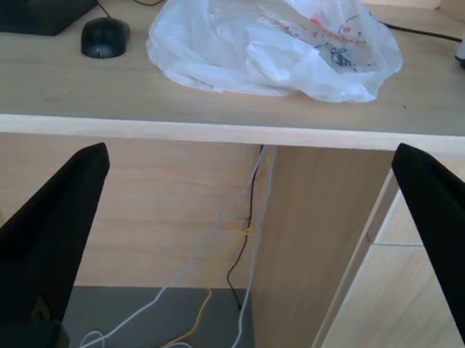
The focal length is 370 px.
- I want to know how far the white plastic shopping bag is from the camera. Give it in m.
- about 0.303 m
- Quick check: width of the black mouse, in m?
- about 0.053 m
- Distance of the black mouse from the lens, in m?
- about 0.420 m
